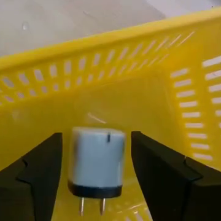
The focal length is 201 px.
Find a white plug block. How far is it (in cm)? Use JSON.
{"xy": [96, 161], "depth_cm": 9.8}
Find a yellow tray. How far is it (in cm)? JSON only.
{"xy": [181, 86], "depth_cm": 13.3}
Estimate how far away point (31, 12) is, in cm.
13.5
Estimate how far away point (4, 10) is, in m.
0.133
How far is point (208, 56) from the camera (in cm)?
10.7
